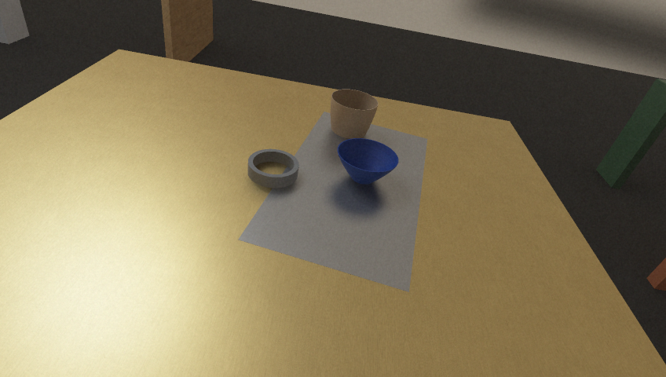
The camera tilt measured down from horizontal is 36 degrees.
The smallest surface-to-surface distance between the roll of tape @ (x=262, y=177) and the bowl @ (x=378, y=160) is 76mm.
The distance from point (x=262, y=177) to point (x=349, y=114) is 264mm.
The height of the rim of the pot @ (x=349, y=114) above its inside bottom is 71mm.
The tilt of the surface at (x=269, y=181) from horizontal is 90 degrees.
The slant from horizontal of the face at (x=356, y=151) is 56 degrees.
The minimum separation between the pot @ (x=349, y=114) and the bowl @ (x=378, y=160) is 81mm.
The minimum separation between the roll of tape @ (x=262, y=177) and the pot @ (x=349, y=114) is 168mm.
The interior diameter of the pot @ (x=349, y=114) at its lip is 104mm.
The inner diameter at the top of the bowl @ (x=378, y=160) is 114mm.
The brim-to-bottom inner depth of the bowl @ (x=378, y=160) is 51mm.
